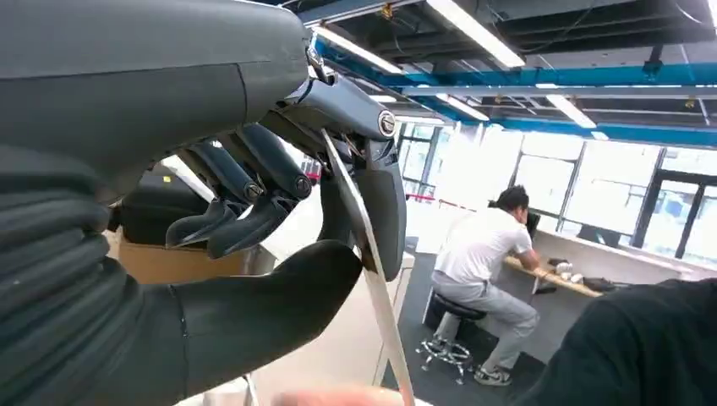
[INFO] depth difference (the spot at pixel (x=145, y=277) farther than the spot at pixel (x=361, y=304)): 8.4 inches
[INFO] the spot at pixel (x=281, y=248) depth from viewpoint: 15.9 inches
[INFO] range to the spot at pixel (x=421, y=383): 77.2 inches
